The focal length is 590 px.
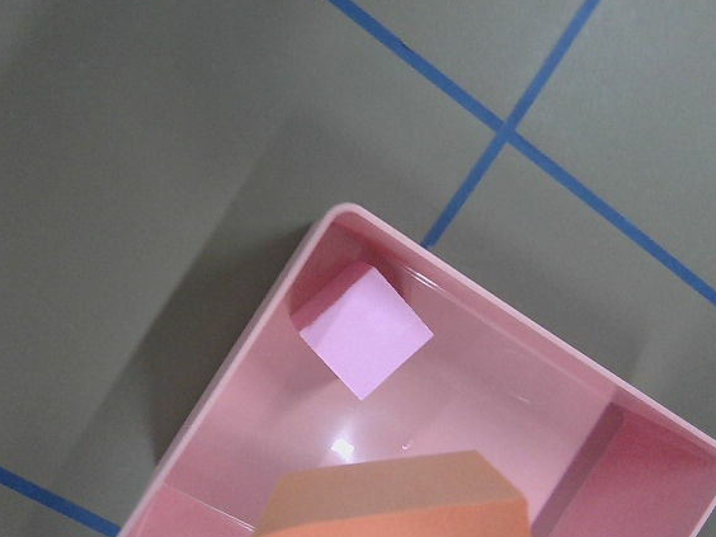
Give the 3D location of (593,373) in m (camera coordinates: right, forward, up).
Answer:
(0.154, 0.386, -0.069)

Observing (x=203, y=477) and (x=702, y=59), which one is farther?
(x=702, y=59)

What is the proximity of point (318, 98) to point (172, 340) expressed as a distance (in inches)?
7.72

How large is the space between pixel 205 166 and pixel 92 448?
0.210 meters

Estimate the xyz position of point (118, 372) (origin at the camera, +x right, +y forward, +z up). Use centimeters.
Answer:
(-16.4, 40.3, -7.1)

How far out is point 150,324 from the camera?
0.403 meters

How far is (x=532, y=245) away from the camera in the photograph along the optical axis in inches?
17.87

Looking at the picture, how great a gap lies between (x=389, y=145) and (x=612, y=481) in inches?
12.49

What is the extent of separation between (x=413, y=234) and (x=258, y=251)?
0.113 metres

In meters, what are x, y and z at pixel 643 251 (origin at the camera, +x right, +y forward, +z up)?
(0.228, 0.473, 0.013)

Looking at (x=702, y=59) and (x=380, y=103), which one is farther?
(x=702, y=59)

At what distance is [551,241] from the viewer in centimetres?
45.6

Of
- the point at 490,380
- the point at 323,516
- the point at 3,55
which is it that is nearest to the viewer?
the point at 323,516

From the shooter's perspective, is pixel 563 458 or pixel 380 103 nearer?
pixel 380 103

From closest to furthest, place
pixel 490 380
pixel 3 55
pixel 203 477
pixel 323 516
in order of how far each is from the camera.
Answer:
pixel 323 516
pixel 3 55
pixel 203 477
pixel 490 380

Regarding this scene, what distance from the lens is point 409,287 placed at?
43.5cm

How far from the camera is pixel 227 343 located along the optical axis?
1.357 ft

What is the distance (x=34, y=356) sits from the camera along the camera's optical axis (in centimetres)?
39.2

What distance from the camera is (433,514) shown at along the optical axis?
0.390 ft

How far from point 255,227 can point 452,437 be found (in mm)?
220

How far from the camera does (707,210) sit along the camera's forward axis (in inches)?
18.87

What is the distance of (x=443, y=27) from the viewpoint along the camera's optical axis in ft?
1.381

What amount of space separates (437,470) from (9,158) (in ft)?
1.179
